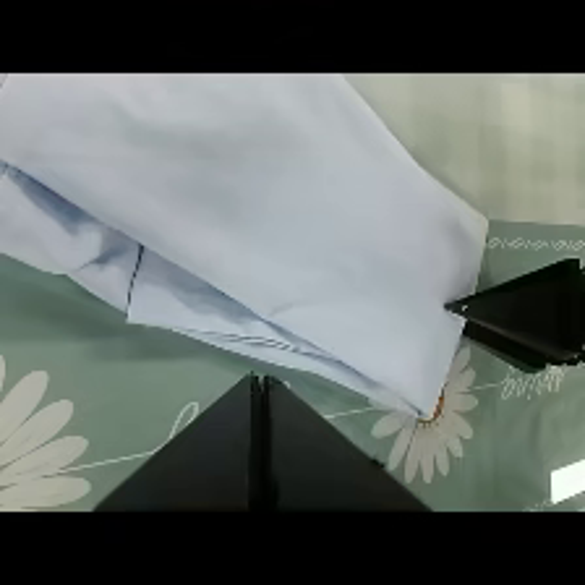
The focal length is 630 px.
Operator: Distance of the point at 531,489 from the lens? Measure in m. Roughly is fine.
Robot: 0.52 m
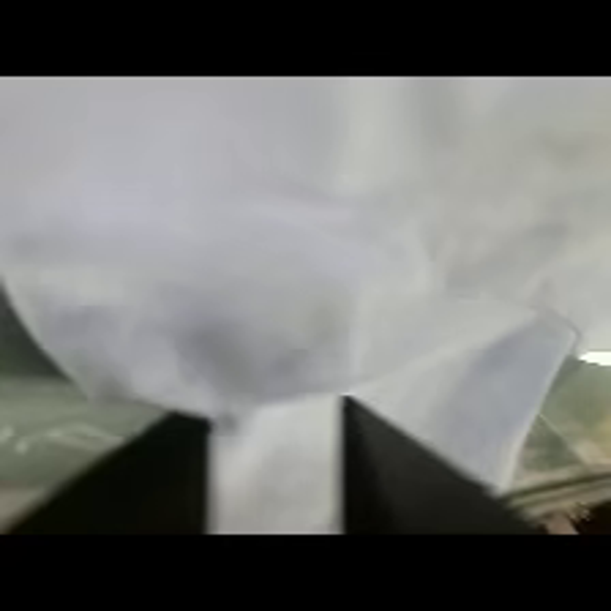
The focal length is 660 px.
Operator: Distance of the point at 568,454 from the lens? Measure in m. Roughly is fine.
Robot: 0.38 m
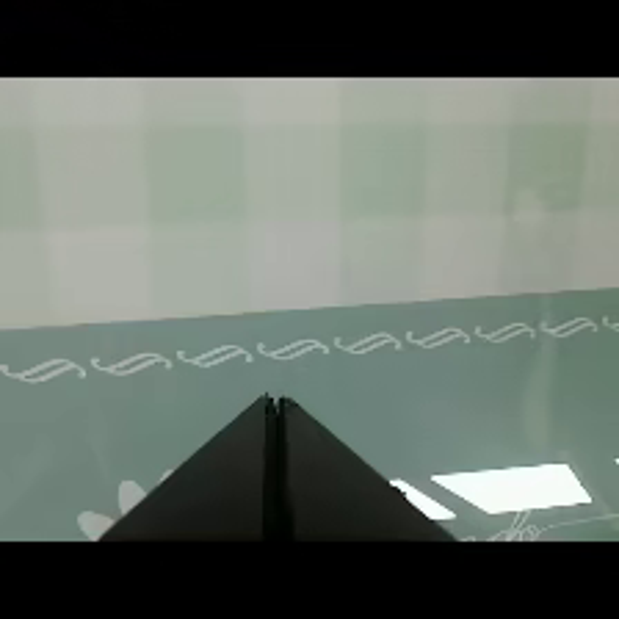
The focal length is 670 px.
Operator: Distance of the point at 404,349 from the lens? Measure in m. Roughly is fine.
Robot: 0.31 m
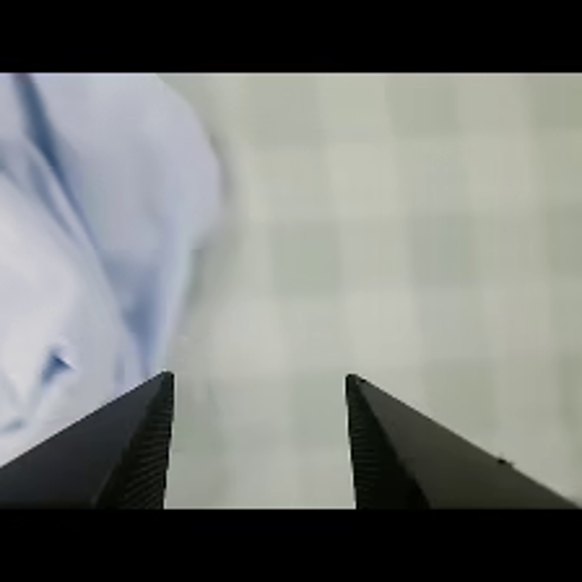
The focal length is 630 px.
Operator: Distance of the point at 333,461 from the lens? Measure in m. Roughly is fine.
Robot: 0.35 m
